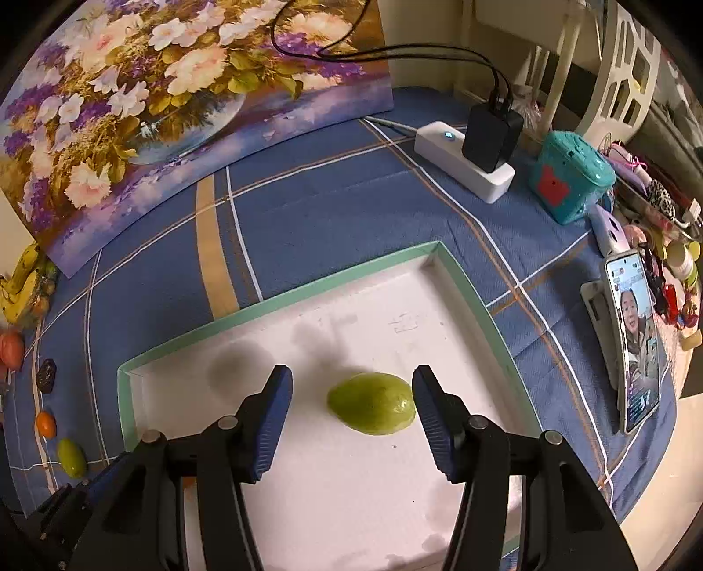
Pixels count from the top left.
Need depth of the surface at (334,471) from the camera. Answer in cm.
15.3
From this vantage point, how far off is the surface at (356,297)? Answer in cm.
20.2
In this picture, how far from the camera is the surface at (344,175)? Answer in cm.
25.9
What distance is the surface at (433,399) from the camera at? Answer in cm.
8.6
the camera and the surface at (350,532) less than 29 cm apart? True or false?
true
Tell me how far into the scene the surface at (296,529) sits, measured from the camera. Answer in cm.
13.5
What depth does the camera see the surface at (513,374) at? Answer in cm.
14.7
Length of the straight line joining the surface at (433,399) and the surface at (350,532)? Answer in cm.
13.4
